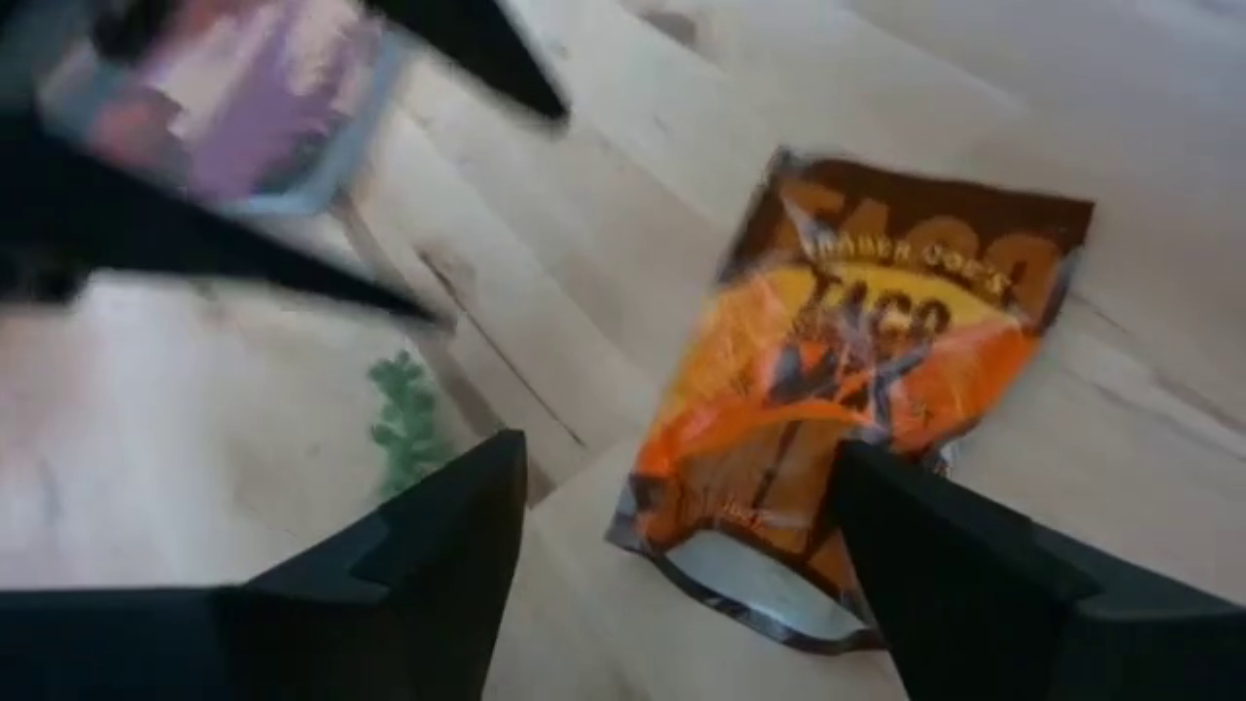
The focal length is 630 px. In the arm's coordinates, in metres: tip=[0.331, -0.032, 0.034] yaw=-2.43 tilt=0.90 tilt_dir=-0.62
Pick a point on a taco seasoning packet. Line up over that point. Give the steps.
Taco seasoning packet: at (888, 293)
Going straight down, the gripper lands at: (708, 495)
Error right in the picture ~ 0.043 m
Error up in the picture ~ 0.046 m
Picture right, in the arm's axes = (cos(yaw), sin(yaw)) = (cos(-2.43), sin(-2.43)) = (-0.757, -0.653)
Picture up, in the arm's axes = (-sin(yaw), cos(yaw)) = (0.653, -0.757)
Move = error right * picture right + error up * picture up = 0.043 * (-0.757, -0.653) + 0.046 * (0.653, -0.757) = (-0.003, -0.063) m
Goal = tip + move = (0.331, -0.032) + (-0.003, -0.063) = (0.328, -0.095) m
Distance to move = sqrt((-0.003)**2 + (-0.063)**2) = 0.063 m
Lined up to begin with (within 0.02 m)? 0.063 >= 0.02, so no
